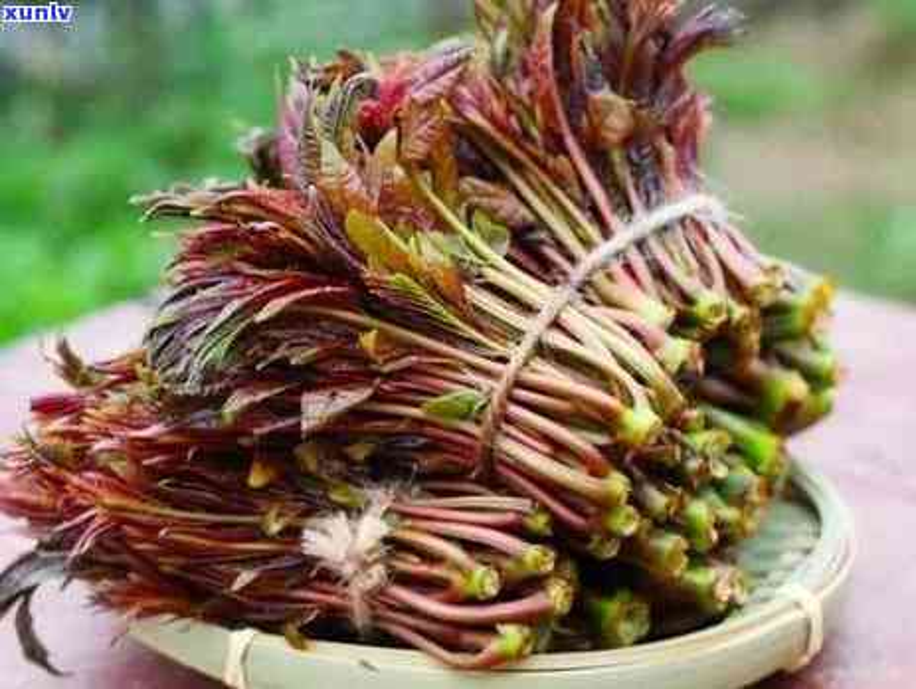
distance camera to the tied twine knot = 839 mm
the tied twine knot - width = 26 mm
